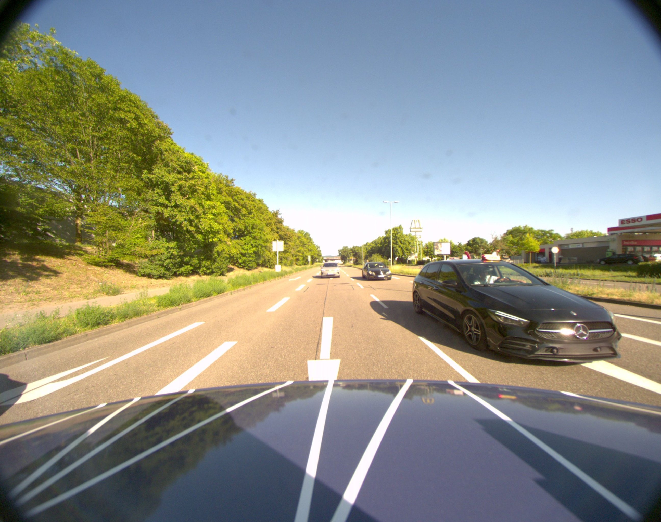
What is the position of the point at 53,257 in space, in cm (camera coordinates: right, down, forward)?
(-1382, -28, 1151)

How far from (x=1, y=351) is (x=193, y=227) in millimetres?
11451

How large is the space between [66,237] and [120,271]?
1130 inches

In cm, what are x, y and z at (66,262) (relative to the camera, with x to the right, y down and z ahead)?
(-1339, -6, 1172)

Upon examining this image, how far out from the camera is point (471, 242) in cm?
6334

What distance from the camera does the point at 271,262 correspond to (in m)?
39.2

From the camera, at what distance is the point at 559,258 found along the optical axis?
40910 millimetres

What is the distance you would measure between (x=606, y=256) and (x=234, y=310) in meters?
51.3

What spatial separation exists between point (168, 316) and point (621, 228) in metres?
53.8

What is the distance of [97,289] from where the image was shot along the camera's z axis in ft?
34.6

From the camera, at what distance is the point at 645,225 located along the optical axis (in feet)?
91.1

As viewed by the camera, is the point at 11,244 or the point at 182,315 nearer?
the point at 182,315

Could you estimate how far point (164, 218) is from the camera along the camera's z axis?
12625 millimetres

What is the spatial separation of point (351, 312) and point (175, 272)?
13.1 m

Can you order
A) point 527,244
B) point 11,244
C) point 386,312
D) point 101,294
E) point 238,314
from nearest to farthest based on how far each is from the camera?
1. point 386,312
2. point 238,314
3. point 101,294
4. point 11,244
5. point 527,244

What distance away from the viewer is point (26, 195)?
33.6ft

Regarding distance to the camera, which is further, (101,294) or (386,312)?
(101,294)

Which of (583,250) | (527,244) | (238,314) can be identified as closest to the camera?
(238,314)

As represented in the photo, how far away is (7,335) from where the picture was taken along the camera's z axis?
17.3 feet

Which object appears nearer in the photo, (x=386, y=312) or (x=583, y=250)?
(x=386, y=312)

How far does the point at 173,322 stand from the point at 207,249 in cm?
1342

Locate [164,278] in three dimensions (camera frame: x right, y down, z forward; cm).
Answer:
(-1057, 97, 1469)

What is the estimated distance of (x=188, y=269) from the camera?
16389 millimetres
